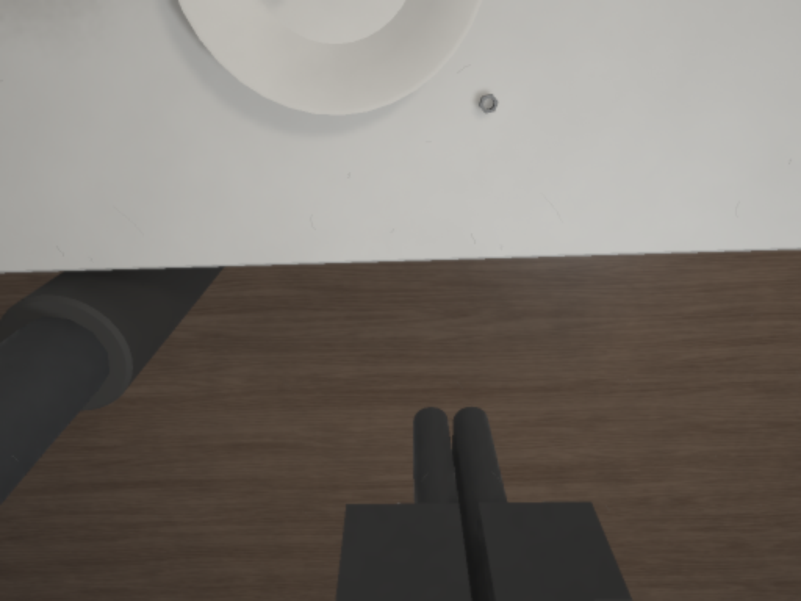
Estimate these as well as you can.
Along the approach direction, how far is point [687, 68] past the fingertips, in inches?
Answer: approximately 9.8in
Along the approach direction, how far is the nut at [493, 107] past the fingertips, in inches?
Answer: approximately 9.6in
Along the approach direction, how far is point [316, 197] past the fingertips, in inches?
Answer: approximately 9.8in
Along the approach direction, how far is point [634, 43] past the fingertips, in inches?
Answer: approximately 9.8in
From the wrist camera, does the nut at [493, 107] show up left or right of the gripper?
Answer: right
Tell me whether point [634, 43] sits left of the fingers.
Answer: no
